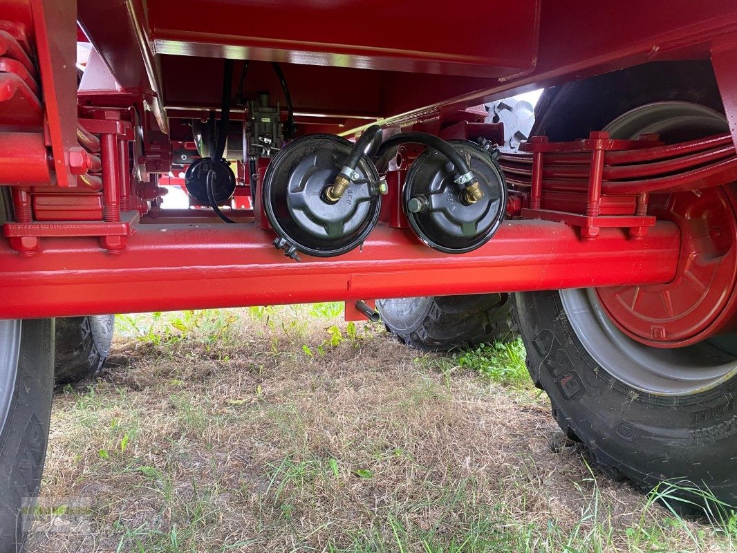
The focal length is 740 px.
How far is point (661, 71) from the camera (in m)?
1.496
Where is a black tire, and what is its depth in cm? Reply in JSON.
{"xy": [448, 320], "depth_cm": 237.5}
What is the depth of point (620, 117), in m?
1.596
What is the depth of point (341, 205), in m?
1.307
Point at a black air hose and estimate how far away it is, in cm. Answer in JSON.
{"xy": [433, 144], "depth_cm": 131.9}
